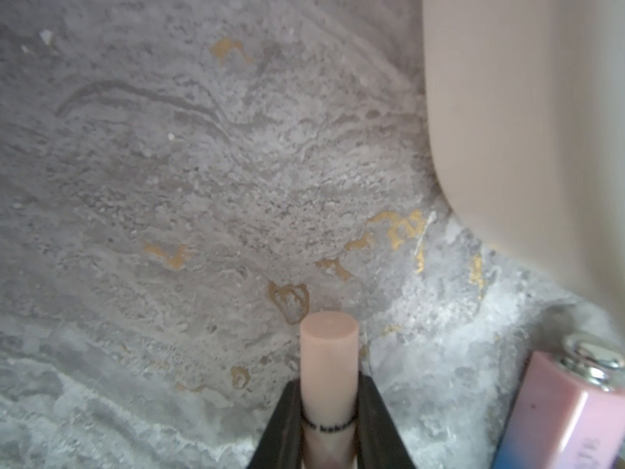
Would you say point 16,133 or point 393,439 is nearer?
point 393,439

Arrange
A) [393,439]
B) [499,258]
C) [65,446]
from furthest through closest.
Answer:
[65,446], [499,258], [393,439]

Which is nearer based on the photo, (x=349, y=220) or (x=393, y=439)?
(x=393, y=439)

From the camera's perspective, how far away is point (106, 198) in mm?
88

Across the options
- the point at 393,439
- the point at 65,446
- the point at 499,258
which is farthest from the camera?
the point at 65,446

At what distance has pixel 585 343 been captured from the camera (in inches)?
2.96

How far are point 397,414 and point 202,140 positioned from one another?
0.111 meters

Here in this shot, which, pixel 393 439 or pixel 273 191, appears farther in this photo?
pixel 273 191

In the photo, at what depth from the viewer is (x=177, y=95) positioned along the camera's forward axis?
3.19 inches

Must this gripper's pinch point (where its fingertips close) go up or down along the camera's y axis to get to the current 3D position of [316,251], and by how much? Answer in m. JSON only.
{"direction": "up", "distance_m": 0.047}

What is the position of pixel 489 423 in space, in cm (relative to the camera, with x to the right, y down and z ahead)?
(6.7, 6.7, 9.3)

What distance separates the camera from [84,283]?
9.3 cm

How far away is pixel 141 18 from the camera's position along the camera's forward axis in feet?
0.257

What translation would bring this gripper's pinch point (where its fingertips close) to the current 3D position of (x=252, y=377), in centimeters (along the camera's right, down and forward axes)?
(-2.7, -0.4, 0.1)

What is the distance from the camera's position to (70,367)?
0.098 meters

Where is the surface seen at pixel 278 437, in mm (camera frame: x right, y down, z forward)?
(-8, 48, 66)

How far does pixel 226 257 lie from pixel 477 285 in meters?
0.084

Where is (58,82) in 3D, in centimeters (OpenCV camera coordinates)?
(-7.4, -4.2, 8.2)

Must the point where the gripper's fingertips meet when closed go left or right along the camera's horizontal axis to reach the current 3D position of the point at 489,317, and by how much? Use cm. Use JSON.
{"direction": "right", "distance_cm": 5.5}

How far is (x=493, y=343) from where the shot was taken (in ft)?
0.288

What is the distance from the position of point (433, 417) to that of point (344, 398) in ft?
0.152

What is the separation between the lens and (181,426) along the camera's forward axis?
0.327ft

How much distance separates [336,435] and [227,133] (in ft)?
0.291

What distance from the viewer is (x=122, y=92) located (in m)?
0.082

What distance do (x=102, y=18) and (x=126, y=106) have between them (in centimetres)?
2.2

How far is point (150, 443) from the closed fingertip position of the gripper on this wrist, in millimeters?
71
